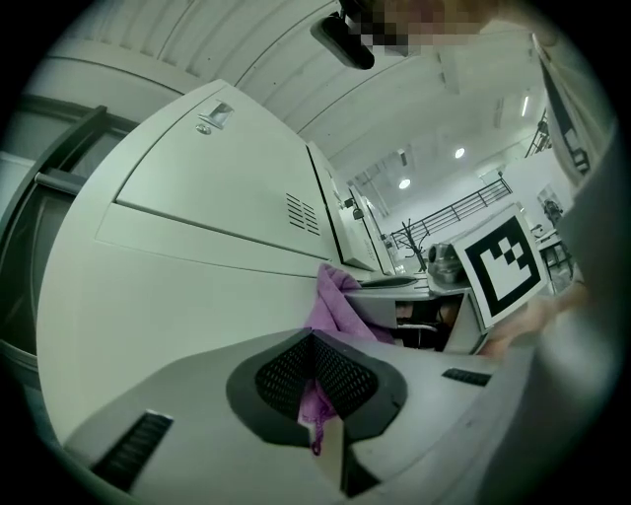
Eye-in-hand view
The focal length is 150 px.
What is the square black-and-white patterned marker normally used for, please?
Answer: A marker like that is normally used to help a camera system track position and orientation.
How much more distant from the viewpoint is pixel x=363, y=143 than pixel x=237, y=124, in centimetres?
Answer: Approx. 114.6 cm.
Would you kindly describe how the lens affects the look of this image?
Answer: The image has a wide fisheye look, with curved distortion and dark, rounded corners.
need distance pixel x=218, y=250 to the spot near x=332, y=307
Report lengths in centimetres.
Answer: Approx. 11.8 cm.
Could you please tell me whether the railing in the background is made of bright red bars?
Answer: No, the railing in the background has dark bars rather than bright red ones.
